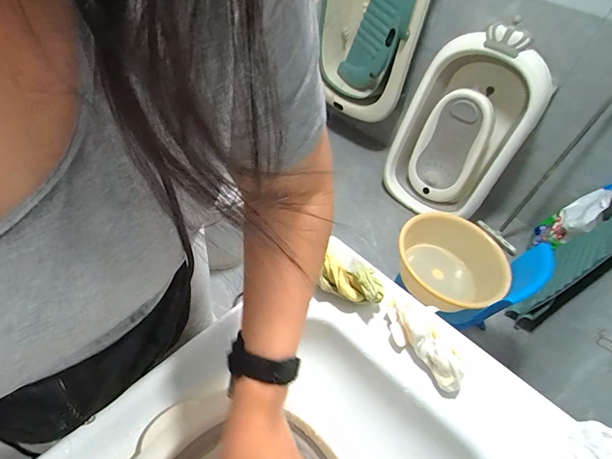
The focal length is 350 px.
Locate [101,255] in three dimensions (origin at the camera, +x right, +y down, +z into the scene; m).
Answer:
(-0.119, 0.015, 0.206)

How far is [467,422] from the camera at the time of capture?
41.7 centimetres

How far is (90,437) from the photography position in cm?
37.6

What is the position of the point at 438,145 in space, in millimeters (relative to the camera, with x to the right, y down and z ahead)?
(560, -354, 1491)

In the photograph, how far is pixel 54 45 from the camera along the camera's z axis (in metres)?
0.15

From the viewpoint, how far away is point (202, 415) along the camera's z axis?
0.42m

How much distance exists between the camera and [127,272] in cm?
22.0

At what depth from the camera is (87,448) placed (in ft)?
1.22

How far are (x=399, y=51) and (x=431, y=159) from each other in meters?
0.46

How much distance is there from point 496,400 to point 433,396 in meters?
0.08

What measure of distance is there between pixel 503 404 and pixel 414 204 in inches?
50.35

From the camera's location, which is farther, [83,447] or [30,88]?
[83,447]

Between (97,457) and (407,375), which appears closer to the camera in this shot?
(97,457)

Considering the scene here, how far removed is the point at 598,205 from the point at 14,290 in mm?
1712

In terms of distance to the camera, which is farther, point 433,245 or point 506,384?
point 433,245

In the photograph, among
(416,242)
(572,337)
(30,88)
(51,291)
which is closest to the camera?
(30,88)

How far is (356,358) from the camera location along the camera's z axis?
0.48 meters

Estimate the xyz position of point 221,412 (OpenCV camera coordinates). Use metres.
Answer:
(-0.104, 0.225, 0.432)

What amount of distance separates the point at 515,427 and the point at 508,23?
4.044 feet

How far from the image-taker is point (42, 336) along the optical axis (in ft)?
0.67

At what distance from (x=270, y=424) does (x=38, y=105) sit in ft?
0.96

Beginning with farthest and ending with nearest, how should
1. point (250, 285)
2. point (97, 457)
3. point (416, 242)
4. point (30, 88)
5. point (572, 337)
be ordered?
point (416, 242) > point (572, 337) > point (97, 457) > point (250, 285) > point (30, 88)

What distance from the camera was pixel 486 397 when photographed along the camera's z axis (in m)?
0.44
